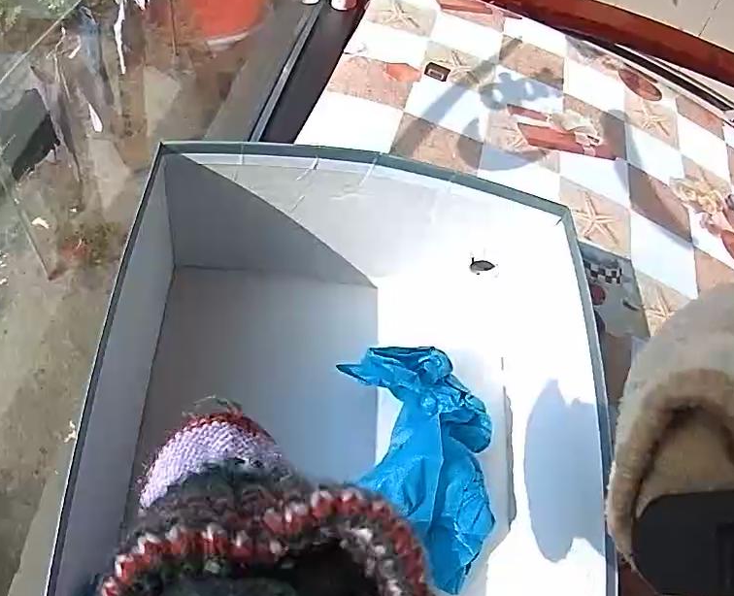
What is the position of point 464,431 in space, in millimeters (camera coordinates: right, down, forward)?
(50, 65, 294)

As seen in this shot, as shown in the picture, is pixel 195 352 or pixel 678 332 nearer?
pixel 678 332

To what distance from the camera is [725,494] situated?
0.280 feet

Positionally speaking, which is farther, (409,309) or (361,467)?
(409,309)

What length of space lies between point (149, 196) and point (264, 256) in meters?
0.10

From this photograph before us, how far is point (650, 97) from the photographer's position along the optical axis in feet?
1.86

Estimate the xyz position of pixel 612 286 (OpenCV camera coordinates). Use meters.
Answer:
(0.179, -0.016, 0.411)

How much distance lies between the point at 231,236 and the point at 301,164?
2.58 inches

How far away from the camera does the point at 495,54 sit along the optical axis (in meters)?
0.54

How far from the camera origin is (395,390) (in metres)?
0.31

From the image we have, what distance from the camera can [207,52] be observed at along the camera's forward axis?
3.810ft

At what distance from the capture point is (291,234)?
32.6 centimetres

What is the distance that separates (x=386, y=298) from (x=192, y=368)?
0.397 feet

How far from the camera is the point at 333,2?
1.24m

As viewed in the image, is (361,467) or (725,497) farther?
(361,467)

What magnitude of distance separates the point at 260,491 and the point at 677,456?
7.4 cm

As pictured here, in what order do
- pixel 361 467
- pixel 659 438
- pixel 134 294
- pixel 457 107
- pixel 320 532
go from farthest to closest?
pixel 457 107
pixel 361 467
pixel 134 294
pixel 659 438
pixel 320 532

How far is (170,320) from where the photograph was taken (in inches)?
12.63

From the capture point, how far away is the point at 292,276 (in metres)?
0.35

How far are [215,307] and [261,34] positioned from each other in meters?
1.07

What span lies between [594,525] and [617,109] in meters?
0.46

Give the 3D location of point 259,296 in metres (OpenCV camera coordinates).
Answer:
(-0.061, -0.001, 0.340)

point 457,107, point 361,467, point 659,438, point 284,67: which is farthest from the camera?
point 284,67
